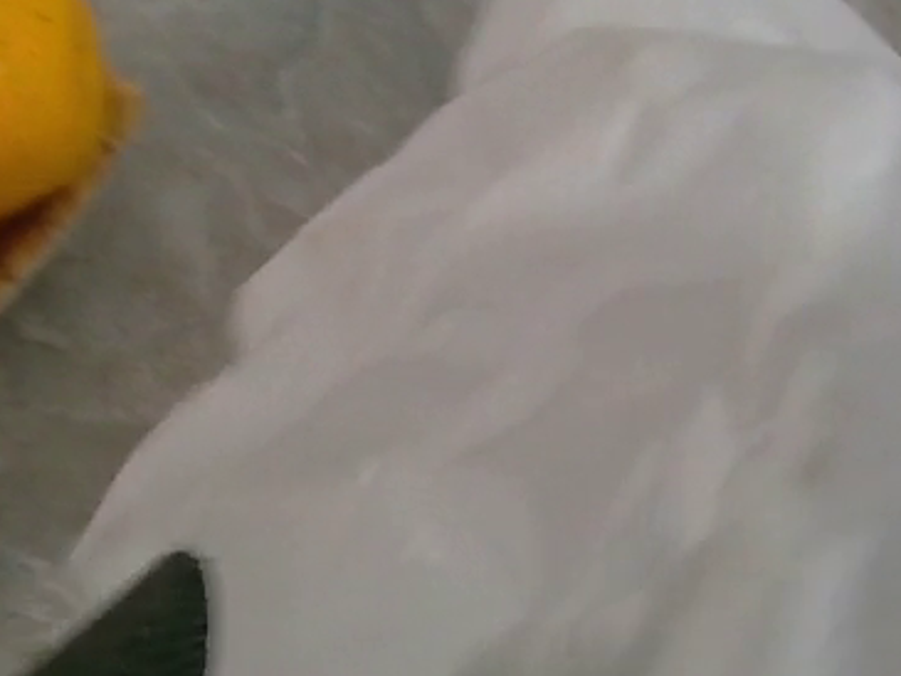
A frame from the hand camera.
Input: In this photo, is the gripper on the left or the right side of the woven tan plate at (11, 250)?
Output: right
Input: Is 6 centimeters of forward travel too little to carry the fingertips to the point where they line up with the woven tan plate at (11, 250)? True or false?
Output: true
